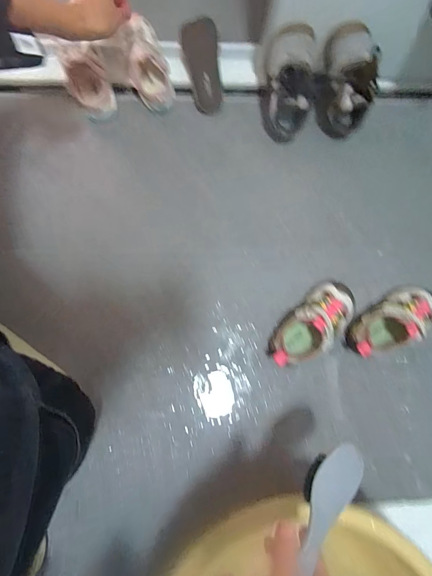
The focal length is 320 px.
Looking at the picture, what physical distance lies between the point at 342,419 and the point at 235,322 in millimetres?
217

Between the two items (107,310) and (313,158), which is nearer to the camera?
(107,310)

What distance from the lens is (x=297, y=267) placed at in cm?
54.5

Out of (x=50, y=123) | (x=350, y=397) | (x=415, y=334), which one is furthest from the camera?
(x=50, y=123)

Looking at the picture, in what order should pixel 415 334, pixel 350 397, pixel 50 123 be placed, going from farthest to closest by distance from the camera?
pixel 50 123 → pixel 350 397 → pixel 415 334

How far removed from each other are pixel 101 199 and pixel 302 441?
1.659 ft

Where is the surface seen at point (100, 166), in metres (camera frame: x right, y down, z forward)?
(-0.206, -0.218, 0.571)

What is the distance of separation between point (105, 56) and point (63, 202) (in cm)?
28.9

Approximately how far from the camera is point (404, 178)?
0.585 meters

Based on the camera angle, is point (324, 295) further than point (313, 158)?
No

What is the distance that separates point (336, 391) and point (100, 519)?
1.295 ft

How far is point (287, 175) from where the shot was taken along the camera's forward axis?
576 millimetres

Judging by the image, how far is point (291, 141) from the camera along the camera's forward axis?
0.584 metres

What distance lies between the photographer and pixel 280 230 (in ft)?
1.824

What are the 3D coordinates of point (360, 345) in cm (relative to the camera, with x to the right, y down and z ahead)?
(21.2, 8.2, 48.0)

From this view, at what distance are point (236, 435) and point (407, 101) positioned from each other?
0.672 metres

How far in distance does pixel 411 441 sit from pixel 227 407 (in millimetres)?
279

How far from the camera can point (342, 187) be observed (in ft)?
1.866

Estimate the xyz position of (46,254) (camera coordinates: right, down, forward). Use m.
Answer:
(-0.277, -0.056, 0.530)

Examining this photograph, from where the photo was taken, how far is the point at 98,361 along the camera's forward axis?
19.97 inches

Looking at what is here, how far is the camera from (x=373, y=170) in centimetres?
57.7

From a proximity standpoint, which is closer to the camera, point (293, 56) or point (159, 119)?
point (293, 56)

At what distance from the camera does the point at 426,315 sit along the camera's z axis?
50.2cm
